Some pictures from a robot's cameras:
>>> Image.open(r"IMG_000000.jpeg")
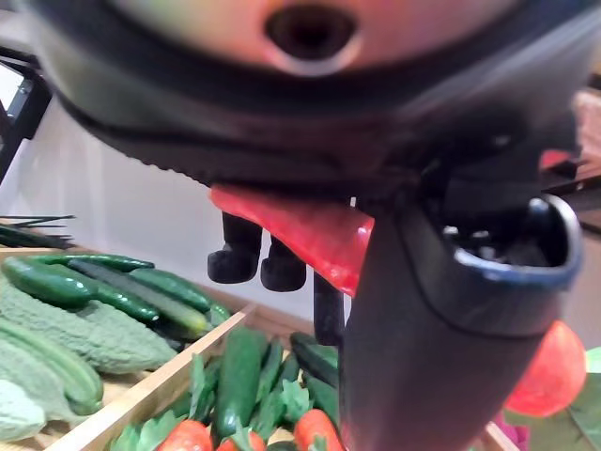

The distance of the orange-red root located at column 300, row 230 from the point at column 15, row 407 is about 9.4 inches.
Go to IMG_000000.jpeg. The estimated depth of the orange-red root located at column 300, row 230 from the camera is 3.3 inches.
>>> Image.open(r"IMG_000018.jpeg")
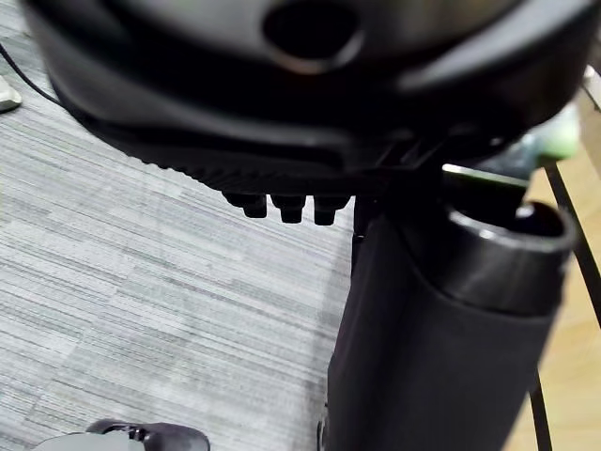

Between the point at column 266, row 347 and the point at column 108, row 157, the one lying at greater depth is the point at column 108, row 157.
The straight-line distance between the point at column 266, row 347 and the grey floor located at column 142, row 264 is 13.3 inches.
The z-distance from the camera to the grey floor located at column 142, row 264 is 25.3 inches.
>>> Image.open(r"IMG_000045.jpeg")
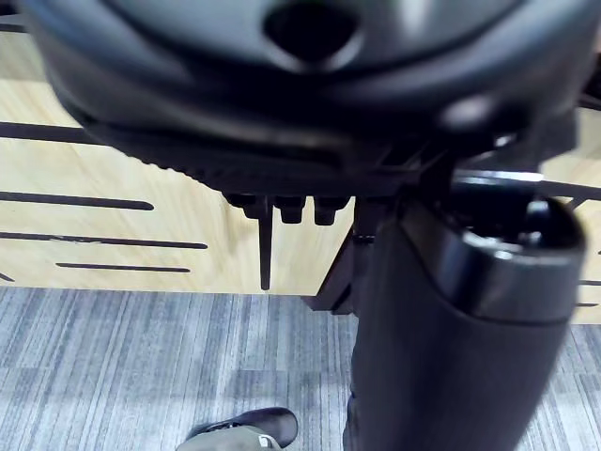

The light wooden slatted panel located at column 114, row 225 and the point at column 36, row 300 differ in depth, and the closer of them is the light wooden slatted panel located at column 114, row 225.
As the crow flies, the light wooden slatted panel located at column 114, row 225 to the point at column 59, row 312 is 16.8 inches.
